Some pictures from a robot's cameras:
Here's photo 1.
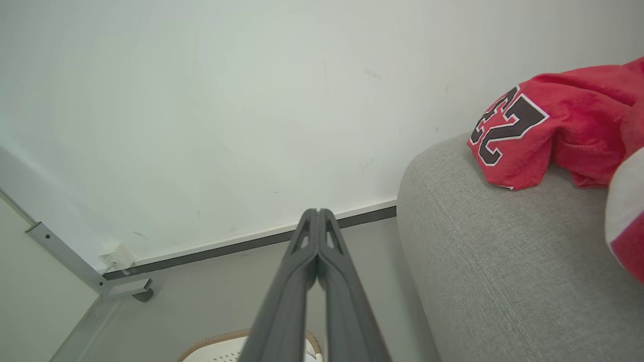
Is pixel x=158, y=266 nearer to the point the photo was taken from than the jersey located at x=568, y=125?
No
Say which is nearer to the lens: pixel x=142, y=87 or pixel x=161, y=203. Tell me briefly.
Should be pixel x=142, y=87.
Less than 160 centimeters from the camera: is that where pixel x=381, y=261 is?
Yes
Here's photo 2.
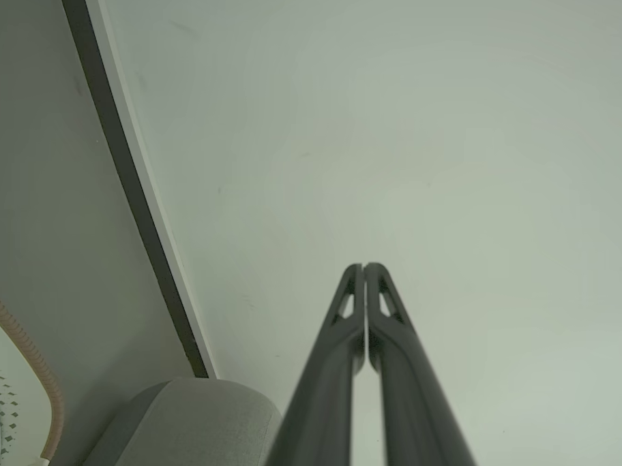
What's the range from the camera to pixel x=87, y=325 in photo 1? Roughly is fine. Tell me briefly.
Looks like 75 centimeters.
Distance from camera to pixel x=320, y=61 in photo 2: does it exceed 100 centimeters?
No
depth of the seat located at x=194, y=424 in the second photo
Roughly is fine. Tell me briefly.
Estimated at 61 centimeters.
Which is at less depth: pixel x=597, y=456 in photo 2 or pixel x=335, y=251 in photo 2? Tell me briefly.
Pretty sure it's pixel x=335, y=251 in photo 2.
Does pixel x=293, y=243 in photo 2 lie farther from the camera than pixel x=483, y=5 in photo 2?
Yes
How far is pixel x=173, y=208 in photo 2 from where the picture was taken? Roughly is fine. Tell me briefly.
About 74 centimeters from the camera.
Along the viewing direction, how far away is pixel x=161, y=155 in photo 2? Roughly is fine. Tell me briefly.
The depth is 68 centimeters.
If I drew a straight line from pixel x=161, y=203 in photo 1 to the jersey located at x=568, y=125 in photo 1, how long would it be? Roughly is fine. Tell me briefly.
Close to 94 centimeters.
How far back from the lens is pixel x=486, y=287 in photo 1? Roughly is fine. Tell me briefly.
It's roughly 22 centimeters from the lens.
